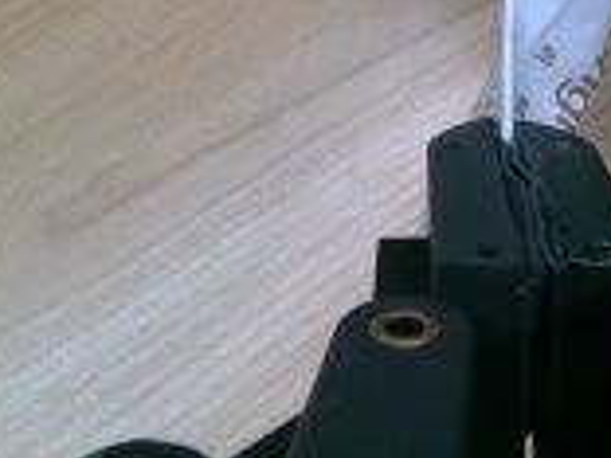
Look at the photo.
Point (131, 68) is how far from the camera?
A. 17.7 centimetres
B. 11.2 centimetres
A. 17.7 centimetres
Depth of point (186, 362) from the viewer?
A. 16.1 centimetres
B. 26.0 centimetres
A. 16.1 centimetres
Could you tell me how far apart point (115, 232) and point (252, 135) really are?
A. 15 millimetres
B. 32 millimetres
B. 32 millimetres
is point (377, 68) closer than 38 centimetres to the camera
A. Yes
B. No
A. Yes
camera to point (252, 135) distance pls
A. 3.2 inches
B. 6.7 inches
B. 6.7 inches
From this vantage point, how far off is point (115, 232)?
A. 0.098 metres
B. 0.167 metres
B. 0.167 metres
